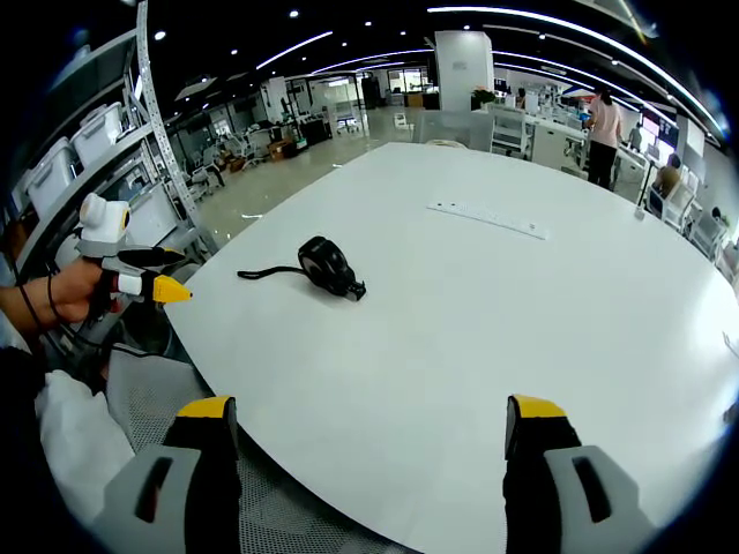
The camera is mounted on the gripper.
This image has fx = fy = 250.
How much farther away does the surface at (x=241, y=165) sit than the tape measure seen at (x=329, y=266)?
A) 403.6 cm
B) 843.1 cm
C) 583.3 cm
D) 279.2 cm
Answer:
A
camera to the surface at (x=385, y=117) distance pls
A) 489.9 cm
B) 1073.8 cm
C) 5158.6 cm
D) 2353.6 cm
Answer:
A
Tell me how far into the scene the surface at (x=521, y=328) sits, measured from the camera.
A) 59.9 cm
B) 30.7 cm
C) 117.0 cm
Answer:
B
What's the z-distance of the surface at (x=290, y=225) from the camera?
A) 100.5 cm
B) 59.8 cm
C) 168.7 cm
D) 283.3 cm
Answer:
B
